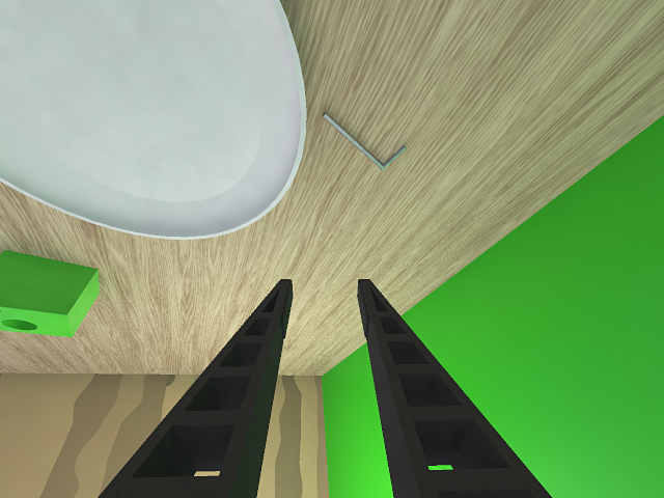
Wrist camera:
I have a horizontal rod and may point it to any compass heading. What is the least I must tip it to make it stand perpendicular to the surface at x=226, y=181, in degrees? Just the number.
90

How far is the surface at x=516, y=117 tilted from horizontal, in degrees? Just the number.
0

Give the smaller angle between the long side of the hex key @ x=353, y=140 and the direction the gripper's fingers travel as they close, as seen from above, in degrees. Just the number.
41

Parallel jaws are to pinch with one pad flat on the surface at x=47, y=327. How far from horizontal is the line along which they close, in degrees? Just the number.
90

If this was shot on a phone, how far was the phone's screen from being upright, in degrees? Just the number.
41

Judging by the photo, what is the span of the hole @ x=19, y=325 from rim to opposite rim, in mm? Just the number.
31

